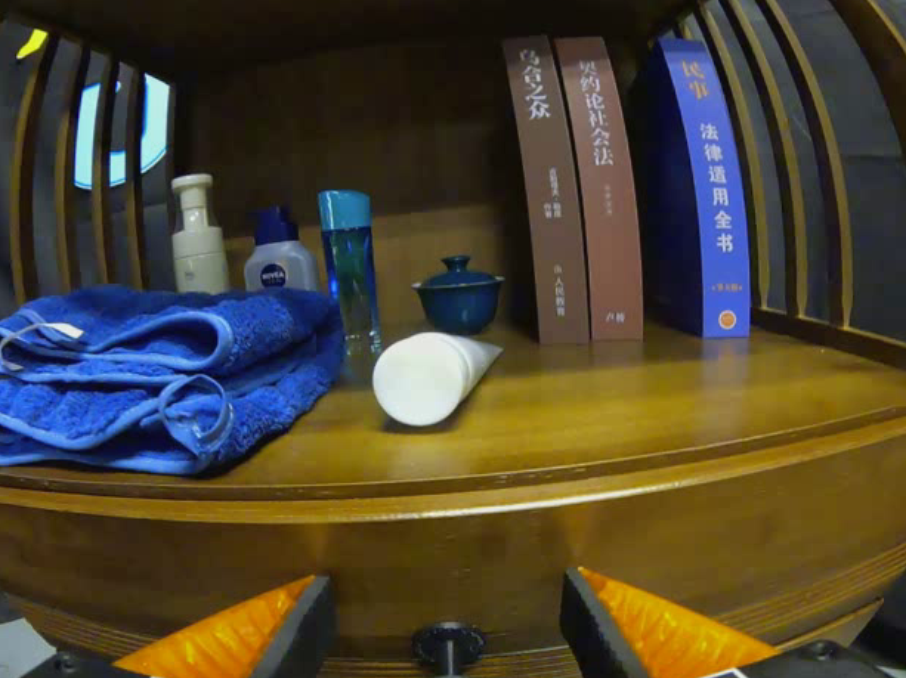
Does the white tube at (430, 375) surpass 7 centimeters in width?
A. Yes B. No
B
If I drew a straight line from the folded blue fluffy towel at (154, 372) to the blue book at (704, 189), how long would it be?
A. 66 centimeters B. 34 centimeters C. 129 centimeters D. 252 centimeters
B
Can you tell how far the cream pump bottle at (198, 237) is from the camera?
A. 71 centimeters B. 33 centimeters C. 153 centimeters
B
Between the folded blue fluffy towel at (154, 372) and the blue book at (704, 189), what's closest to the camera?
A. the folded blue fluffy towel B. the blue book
A
